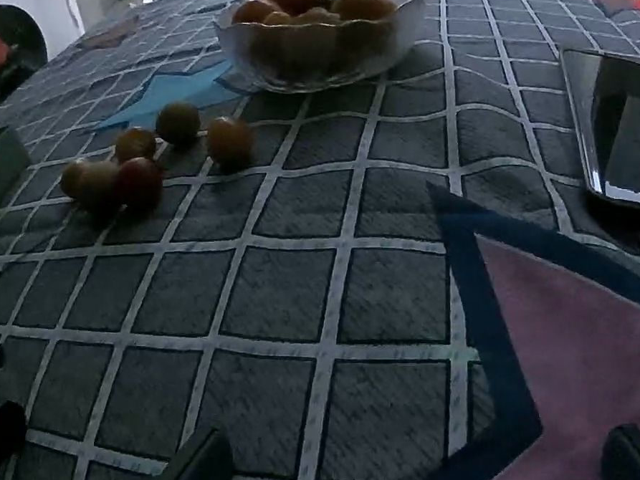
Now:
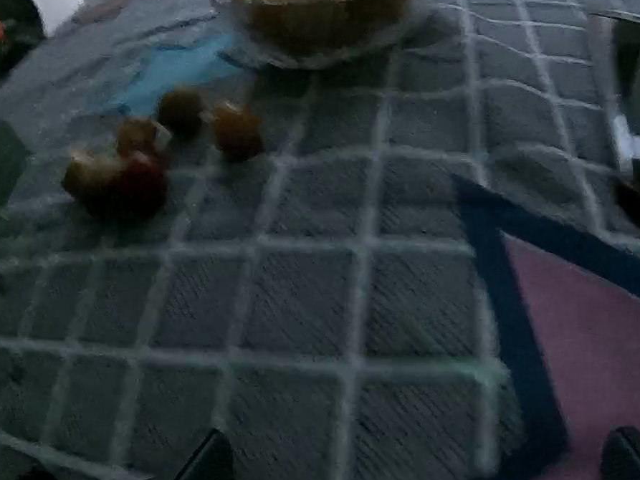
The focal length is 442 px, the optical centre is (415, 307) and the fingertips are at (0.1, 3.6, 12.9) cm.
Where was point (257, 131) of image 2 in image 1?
[248, 146]
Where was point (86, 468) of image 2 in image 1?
[61, 445]
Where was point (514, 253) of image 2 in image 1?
[486, 251]
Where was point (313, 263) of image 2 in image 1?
[295, 260]
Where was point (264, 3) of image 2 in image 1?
[263, 27]
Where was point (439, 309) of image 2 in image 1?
[413, 300]
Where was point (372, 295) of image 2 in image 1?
[350, 288]
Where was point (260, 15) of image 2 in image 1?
[259, 38]
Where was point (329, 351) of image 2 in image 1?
[306, 337]
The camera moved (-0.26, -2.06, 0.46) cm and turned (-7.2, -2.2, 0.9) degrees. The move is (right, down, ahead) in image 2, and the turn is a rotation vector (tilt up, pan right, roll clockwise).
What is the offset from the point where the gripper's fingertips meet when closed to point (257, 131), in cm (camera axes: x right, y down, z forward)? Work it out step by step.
In image 1: (248, 146)
Lens distortion: noticeable, but triangulation still works here
With the camera's turn undone = (248, 146) rotated by (7.2, 2.2, -0.9) degrees = (255, 85)
Parallax in y = 85 − 131 = -46 px
Pixels from centre = 85 − 307 = -222 px
Depth = (focal length × move down − pixels from centre × move ahead) / parallax = (442 × (-2.06) − (-222) × 0.46) / (-46) = (-910.52 − (-102.12)) / (-46) = -808.4 / (-46) = 17.6 cm
Right of the camera ≈ -7.0 cm
Down from the camera ≈ -7.8 cm
From the fingertips = (right, down, depth) − fingertips = (-7.0, -7.8, 17.6) − (0.1, 3.6, 12.9) = (-7.1, -11.4, 4.7) cm
Is that point where the fingertips would close? no
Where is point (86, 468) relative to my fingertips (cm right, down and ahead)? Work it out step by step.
In image 1: (61, 445)
Lens distortion: noticeable, but triangulation still works here
With the camera's turn undone = (61, 445) rotated by (7.2, 2.2, -0.9) degrees = (100, 388)
Parallax in y = 388 − 468 = -80 px
Pixels from centre = 388 − 307 = 81 px
Depth = (focal length × move down − pixels from centre × move ahead) / parallax = (442 × (-2.06) − 81 × 0.46) / (-80) = (-910.52 − 37.26) / (-80) = -947.78 / (-80) = 11.8 cm
Right of the camera ≈ -11.8 cm
Down from the camera ≈ 5.8 cm
From the fingertips = (right, down, depth) − fingertips = (-11.8, 5.8, 11.8) − (0.1, 3.6, 12.9) = (-11.9, 2.2, -1.1) cm
Is that point where the fingertips would close? no
